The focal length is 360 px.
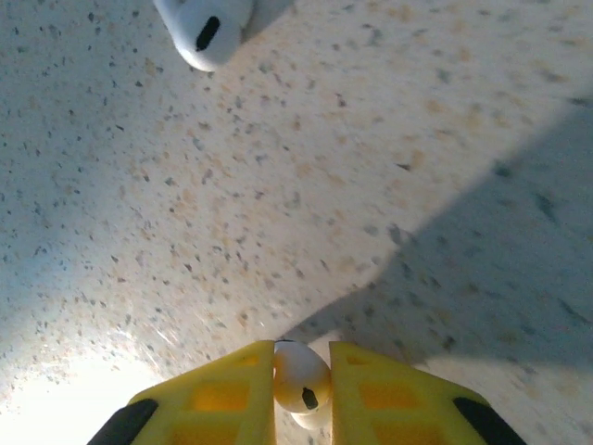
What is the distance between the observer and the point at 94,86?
0.370 feet

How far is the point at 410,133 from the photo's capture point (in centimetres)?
8.2

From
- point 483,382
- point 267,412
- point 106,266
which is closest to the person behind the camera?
point 267,412

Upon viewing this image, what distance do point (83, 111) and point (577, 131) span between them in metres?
0.13

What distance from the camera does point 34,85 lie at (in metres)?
0.12

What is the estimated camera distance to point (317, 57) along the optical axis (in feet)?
0.28

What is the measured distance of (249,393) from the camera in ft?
0.22

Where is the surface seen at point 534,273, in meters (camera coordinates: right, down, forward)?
(0.051, 0.010, 0.078)

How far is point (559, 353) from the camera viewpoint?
0.259 ft

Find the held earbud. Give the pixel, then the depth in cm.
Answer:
(298, 378), 8.6 cm

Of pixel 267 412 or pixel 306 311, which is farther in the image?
pixel 306 311

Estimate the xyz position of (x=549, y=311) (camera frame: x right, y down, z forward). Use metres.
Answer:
(0.055, 0.018, 0.078)

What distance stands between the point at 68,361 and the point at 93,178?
0.08 metres

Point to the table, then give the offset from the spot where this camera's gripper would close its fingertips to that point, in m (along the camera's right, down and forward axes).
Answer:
[398, 158], offset (0.022, -0.050, -0.009)

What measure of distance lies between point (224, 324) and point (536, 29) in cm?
10.6

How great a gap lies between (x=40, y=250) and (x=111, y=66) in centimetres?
7.7

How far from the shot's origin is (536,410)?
0.08 meters

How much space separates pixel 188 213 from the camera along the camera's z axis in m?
0.11

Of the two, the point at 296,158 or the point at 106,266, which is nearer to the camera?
the point at 296,158
